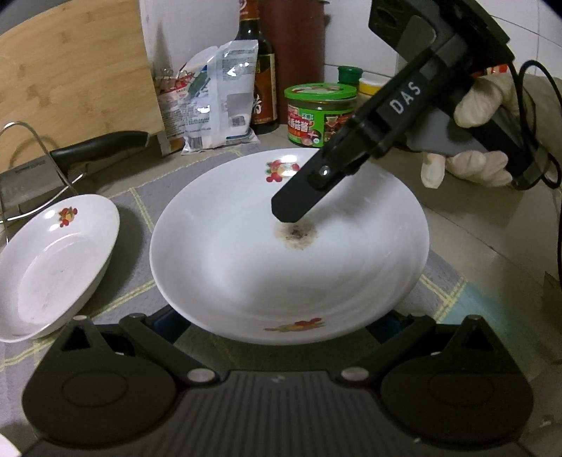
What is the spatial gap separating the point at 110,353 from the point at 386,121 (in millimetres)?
124

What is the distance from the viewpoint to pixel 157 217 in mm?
246

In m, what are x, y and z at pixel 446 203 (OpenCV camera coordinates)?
(0.194, -0.039, 0.254)

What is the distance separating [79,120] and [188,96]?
153mm

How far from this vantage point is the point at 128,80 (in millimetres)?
252

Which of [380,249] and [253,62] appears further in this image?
[253,62]

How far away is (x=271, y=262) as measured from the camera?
0.579 feet

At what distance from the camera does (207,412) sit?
0.148 feet

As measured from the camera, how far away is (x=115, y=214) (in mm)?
198

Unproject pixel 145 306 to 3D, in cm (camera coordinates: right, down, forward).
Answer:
(-9.7, 5.1, 16.9)

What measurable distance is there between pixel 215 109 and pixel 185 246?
23.8cm

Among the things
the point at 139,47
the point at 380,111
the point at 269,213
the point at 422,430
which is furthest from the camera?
the point at 139,47

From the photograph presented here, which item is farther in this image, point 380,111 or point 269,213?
point 269,213

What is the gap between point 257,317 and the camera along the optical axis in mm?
142

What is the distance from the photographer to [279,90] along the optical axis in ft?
1.244

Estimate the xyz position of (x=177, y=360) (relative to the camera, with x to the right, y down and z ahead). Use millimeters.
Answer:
(-29, 36, 65)

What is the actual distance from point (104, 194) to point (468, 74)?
15.93 inches

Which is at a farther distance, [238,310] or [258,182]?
[258,182]

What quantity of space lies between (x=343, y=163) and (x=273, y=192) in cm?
11.8

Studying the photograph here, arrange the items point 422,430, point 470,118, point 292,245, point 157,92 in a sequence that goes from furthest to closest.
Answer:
point 157,92
point 292,245
point 470,118
point 422,430

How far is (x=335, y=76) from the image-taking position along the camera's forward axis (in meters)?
0.401

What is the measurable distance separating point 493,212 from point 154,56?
21.96 inches

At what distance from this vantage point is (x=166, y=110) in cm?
32.5
